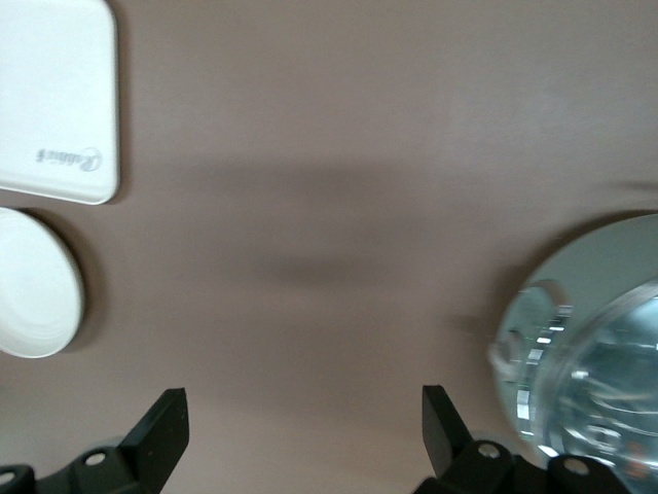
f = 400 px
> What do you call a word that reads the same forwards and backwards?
A palindrome.
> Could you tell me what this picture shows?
A robot's black gripper fingers reach over a plain brownish-grey surface with a white rounded rectangular item, a round white object, and a clear glass item on a pale green-blue plate around the edges.
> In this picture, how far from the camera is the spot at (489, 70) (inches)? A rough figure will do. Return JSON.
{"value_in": 13}
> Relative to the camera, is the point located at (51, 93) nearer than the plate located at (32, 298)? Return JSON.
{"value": true}
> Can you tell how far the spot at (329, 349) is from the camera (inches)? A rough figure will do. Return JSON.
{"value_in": 17}
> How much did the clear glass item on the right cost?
I can't tell from the photo.
